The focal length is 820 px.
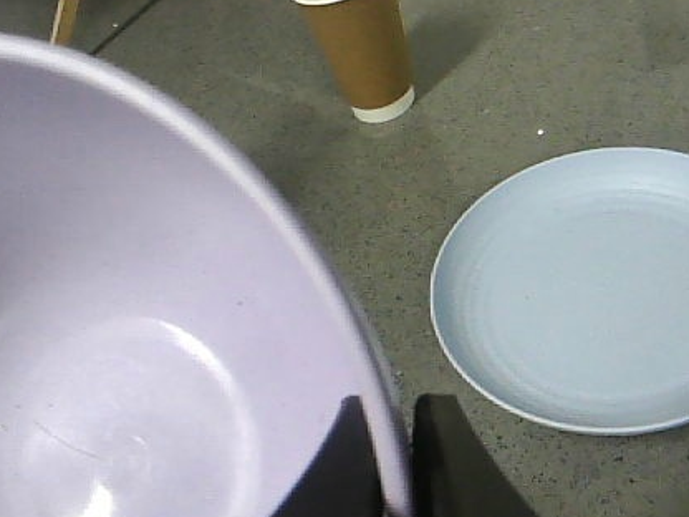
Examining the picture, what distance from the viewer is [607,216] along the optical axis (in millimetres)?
534

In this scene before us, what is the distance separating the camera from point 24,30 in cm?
104.6

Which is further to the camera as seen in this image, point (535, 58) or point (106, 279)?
point (535, 58)

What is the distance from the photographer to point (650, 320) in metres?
0.47

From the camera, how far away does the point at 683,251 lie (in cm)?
49.6

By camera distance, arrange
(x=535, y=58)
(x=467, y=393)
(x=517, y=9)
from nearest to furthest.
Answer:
(x=467, y=393) → (x=535, y=58) → (x=517, y=9)

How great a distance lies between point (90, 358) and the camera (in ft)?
0.53

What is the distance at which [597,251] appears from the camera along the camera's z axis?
0.52 meters

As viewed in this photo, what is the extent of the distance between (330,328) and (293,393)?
17 mm

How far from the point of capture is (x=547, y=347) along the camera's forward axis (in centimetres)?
48.2

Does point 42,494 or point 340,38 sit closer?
point 42,494

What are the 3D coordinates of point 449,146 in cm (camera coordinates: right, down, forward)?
(8.5, -8.9, 64.7)

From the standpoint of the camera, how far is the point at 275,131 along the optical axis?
2.417 feet

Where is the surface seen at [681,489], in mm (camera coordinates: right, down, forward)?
(173, 119, 408)

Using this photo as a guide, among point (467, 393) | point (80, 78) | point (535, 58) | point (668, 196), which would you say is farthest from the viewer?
point (535, 58)

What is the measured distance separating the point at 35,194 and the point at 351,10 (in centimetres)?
49.6

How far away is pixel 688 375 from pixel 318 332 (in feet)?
1.20

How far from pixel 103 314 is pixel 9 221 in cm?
2.4

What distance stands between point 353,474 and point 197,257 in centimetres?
6.7

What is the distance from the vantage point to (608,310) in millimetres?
486

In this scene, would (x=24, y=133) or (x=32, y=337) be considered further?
(x=32, y=337)

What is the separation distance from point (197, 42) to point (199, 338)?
0.80m

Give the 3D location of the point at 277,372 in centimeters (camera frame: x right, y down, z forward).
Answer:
(-1.2, 2.1, 14.6)
